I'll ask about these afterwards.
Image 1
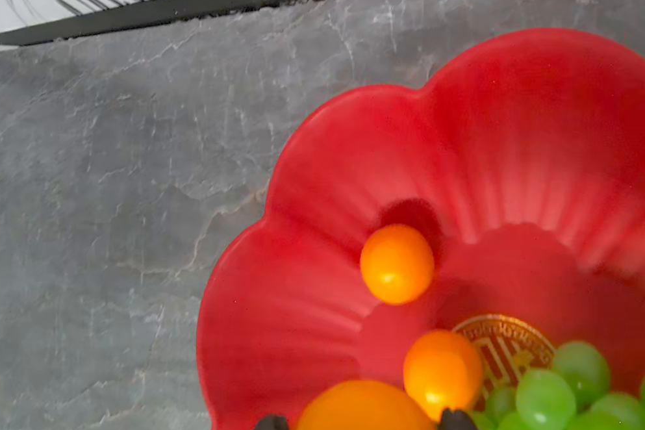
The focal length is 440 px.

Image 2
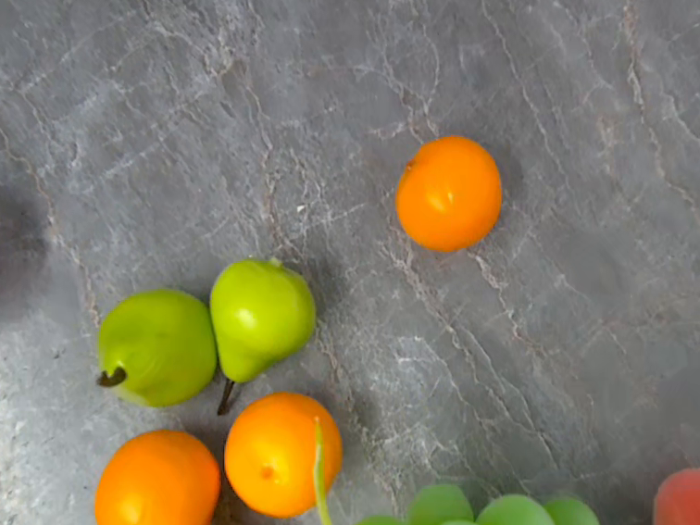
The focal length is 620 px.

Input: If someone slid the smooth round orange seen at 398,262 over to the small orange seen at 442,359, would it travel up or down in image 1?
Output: down
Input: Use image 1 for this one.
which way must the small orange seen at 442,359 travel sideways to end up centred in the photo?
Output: left
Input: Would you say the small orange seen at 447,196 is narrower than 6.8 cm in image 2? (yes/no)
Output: yes
